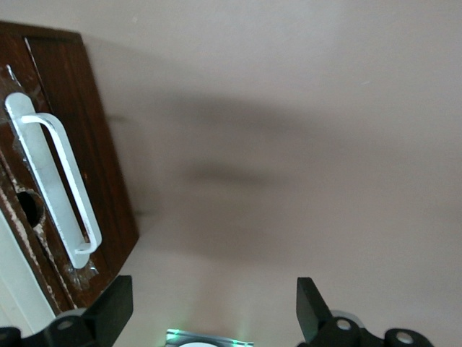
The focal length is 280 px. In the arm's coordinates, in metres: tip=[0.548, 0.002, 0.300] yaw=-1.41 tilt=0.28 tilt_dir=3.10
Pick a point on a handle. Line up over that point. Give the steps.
Handle: pixel (26, 121)
Spot straight below the gripper: (235, 127)
Gap right in the picture ≈ -0.202 m
Gap up in the picture ≈ 0.050 m
Picture right, in the arm's axes = (cos(yaw), sin(yaw)) = (cos(-1.41), sin(-1.41)) = (0.160, -0.987)
Picture up, in the arm's axes = (-sin(yaw), cos(yaw)) = (0.987, 0.160)
Move = gap right * picture right + gap up * picture up = -0.202 * (0.160, -0.987) + 0.050 * (0.987, 0.160) = (0.017, 0.207) m
New position = tip + move = (0.548, 0.002) + (0.017, 0.207) = (0.565, 0.209) m
Length of the move = sqrt(0.017^2 + 0.207^2) = 0.208 m
Lined up to begin with (within 0.02 m)? 0.208 >= 0.02, so no
